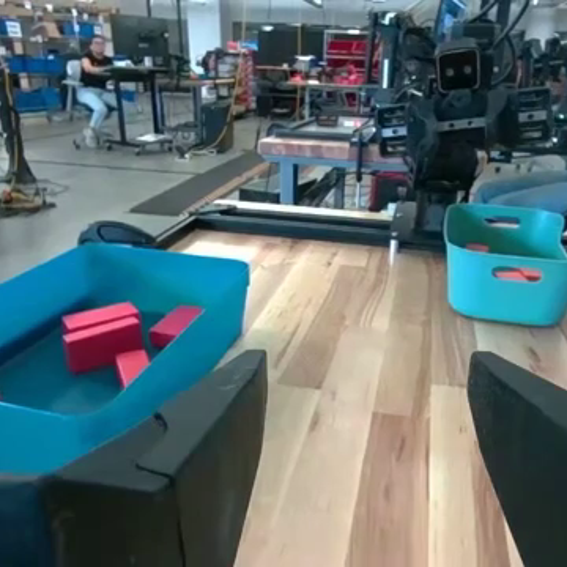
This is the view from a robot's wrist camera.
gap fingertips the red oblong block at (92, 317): 40.0 centimetres.
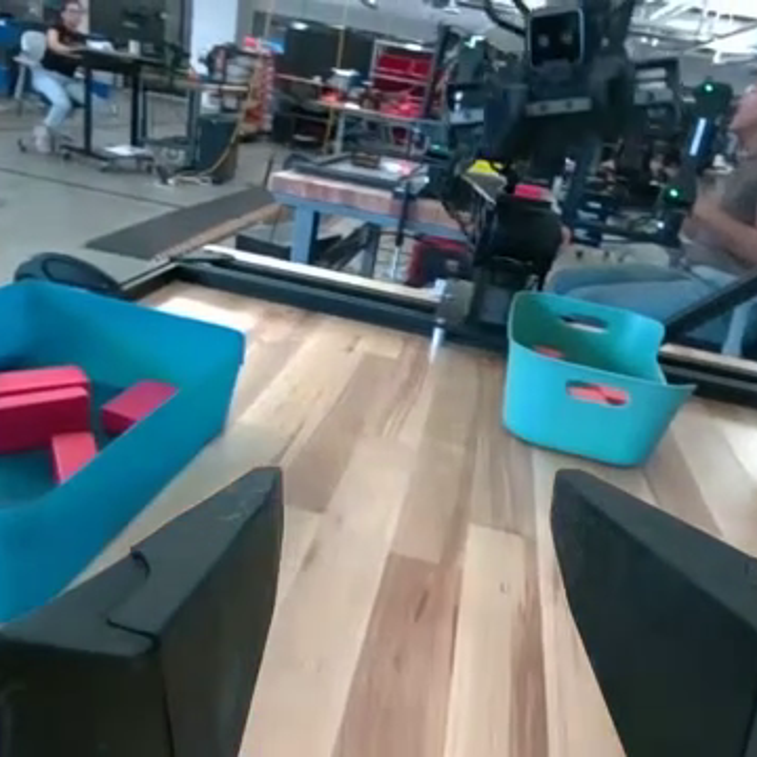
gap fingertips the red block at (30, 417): 37.2 centimetres.
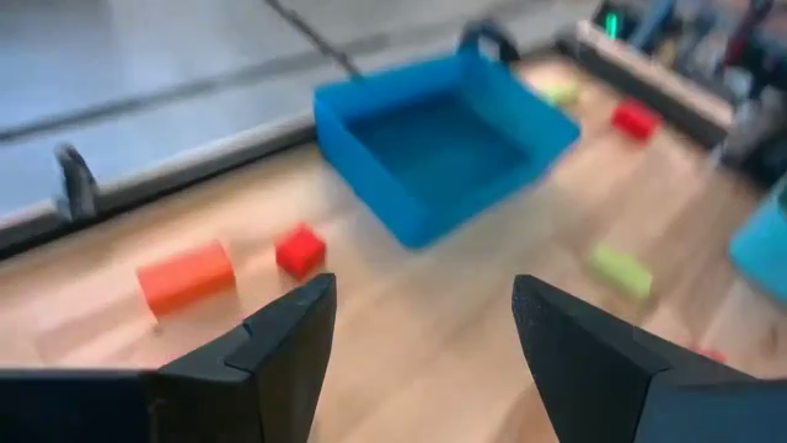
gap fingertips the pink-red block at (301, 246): 23.0 centimetres.
